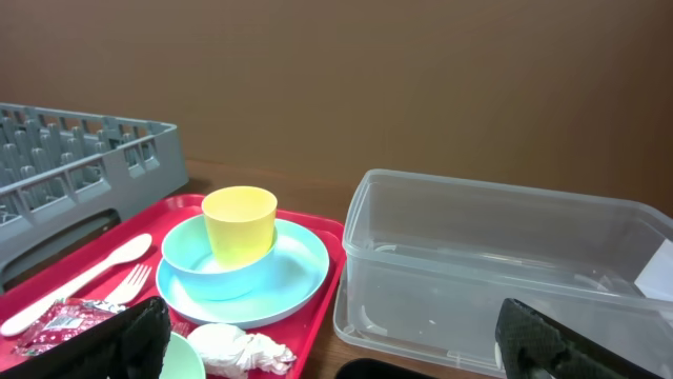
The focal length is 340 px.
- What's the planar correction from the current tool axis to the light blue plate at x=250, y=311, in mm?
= 82 to the left / 177 down
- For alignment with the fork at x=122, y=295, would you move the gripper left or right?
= left
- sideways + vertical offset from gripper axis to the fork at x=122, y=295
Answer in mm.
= 213 to the left / 168 down
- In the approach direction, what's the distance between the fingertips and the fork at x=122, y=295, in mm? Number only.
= 192
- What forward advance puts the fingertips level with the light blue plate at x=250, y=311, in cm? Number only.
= 18
